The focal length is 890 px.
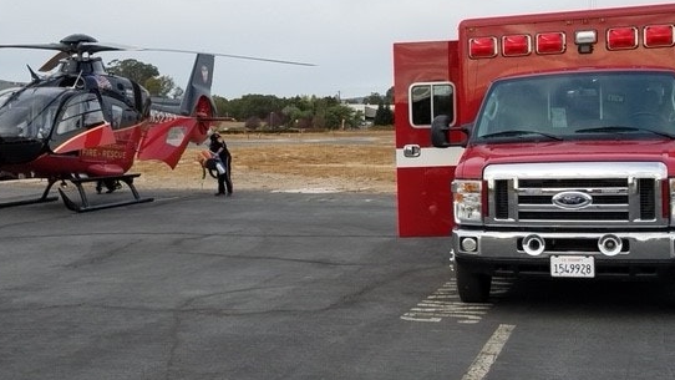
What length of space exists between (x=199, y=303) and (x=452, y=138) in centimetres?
329

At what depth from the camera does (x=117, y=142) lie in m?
20.2

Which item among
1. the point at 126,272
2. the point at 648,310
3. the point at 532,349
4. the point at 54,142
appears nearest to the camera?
the point at 532,349

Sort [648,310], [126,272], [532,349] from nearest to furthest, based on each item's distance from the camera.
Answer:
[532,349] → [648,310] → [126,272]

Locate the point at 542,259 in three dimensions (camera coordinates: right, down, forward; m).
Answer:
(1.63, 0.56, 7.16)

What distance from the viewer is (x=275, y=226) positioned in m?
15.0

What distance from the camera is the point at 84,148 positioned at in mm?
18826

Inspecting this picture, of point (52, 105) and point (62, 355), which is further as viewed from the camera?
point (52, 105)

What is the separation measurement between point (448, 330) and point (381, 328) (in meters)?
0.54

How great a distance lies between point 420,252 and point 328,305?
365cm

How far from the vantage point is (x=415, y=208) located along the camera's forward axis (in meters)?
9.54

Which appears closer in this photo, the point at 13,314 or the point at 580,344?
the point at 580,344

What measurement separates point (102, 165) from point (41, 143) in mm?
2221

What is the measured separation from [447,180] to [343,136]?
68922 mm

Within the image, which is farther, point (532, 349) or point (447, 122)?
point (447, 122)

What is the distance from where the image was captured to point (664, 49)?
344 inches

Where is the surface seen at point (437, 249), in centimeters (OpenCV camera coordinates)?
(132, 79, 1178)

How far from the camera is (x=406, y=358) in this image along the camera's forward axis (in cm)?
621

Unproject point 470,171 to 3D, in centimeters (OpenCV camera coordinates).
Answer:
(110, -16, 744)

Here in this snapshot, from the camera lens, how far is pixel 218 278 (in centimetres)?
990

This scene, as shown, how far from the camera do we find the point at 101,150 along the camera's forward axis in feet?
64.9

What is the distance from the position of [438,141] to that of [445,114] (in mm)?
1512

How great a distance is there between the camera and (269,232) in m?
14.1
